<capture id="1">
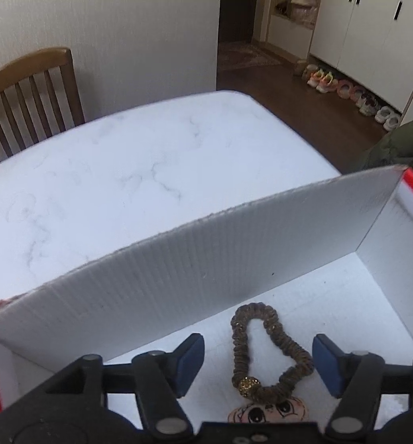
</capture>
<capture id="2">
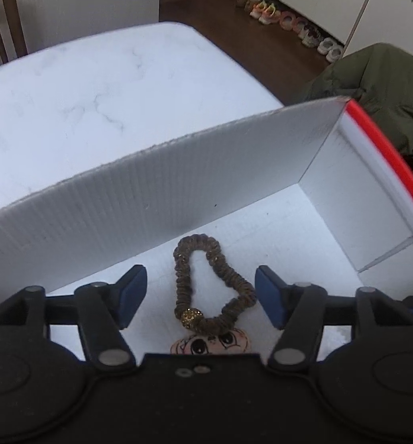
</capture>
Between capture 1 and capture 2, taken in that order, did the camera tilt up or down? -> down
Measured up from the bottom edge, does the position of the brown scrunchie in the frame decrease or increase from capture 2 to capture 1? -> decrease
